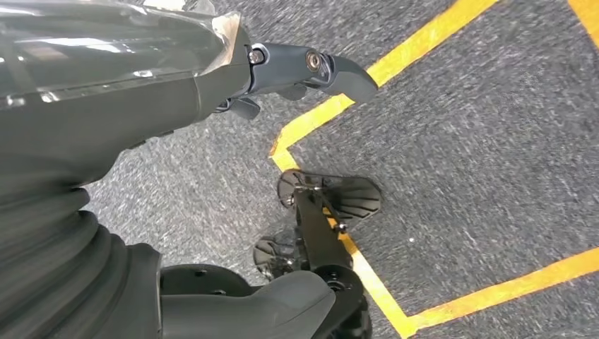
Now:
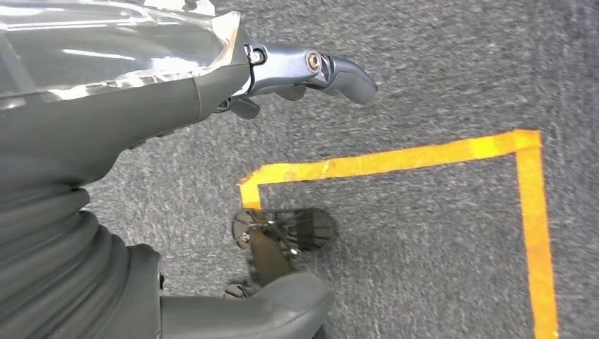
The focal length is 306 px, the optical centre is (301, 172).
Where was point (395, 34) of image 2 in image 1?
out of view
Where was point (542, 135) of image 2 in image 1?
out of view
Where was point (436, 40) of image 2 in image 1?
out of view
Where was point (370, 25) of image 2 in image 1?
out of view
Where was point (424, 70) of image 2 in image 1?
out of view
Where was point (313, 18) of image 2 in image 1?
out of view
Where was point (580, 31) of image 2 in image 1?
out of view
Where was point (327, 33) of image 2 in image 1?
out of view
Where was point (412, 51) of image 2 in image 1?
out of view
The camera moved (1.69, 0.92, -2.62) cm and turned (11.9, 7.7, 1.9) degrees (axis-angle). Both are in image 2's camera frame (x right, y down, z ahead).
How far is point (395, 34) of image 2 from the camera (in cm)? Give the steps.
Same point in image 1: out of view, so can't triangulate
Estimated depth ≈ 38.7 cm
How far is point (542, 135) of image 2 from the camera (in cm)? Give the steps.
Same point in image 1: out of view, so can't triangulate
Estimated depth ≈ 38.9 cm
